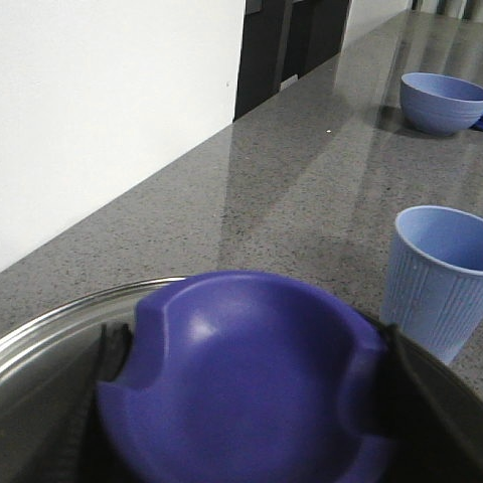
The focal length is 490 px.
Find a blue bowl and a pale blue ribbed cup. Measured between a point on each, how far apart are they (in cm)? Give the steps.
Blue bowl: pixel (443, 105), depth ≈ 74.7 cm
Pale blue ribbed cup: pixel (443, 282), depth ≈ 31.6 cm
Difference across the image ≈ 26.9 cm
Depth difference = 74.7 − 31.6 = 43.1 cm
Total distance = √(difference across the image² + depth difference²) = √(26.9² + 43.1²) = 50.8 cm
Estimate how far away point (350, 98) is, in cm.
92.9
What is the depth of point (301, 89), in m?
0.943
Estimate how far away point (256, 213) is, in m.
0.534
